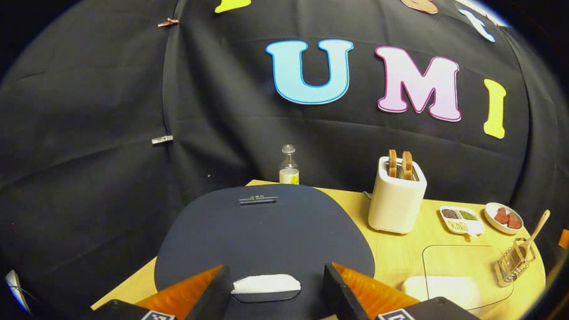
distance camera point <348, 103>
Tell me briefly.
Somewhere near 27.8in.
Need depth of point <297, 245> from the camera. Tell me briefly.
The camera is 6.5in from point <297, 245>.
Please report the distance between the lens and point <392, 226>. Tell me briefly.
Depth: 16.6in.
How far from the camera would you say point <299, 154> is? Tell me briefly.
Estimated at 31.6in.
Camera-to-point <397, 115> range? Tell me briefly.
Its depth is about 26.1in.
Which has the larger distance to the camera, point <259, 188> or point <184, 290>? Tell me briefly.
My answer is point <259, 188>.
